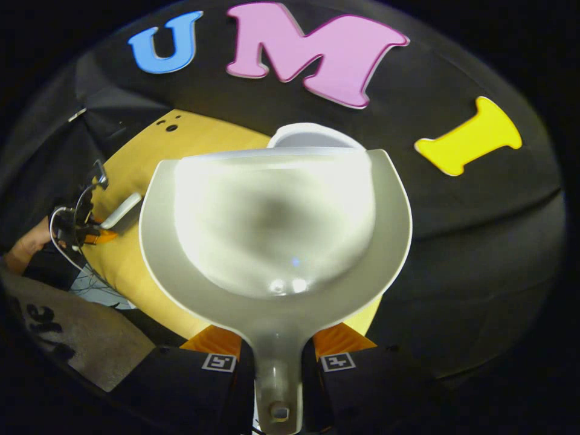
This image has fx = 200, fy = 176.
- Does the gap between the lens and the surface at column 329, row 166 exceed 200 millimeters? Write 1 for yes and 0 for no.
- 0
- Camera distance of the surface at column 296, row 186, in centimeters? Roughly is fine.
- Looks like 17 centimeters.
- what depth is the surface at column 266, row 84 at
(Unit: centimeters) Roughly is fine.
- It's about 39 centimeters away.
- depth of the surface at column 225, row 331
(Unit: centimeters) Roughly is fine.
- About 10 centimeters.
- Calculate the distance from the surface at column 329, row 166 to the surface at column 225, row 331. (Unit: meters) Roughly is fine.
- I'd say 0.17 meters.
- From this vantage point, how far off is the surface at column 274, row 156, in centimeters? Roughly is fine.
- The surface at column 274, row 156 sits about 16 centimeters away.
